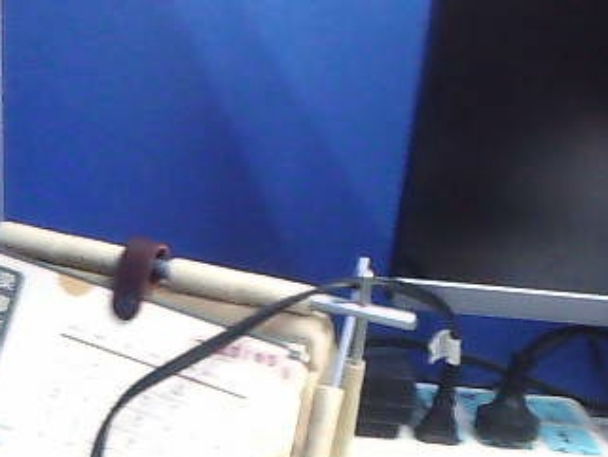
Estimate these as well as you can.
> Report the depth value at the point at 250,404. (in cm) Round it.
~38 cm
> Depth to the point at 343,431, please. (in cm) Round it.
~43 cm
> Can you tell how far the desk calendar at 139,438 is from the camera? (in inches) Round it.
~15 in
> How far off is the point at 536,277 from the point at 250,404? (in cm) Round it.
~16 cm
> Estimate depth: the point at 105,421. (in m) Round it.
~0.36 m
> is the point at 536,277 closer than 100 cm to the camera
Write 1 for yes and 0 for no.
1
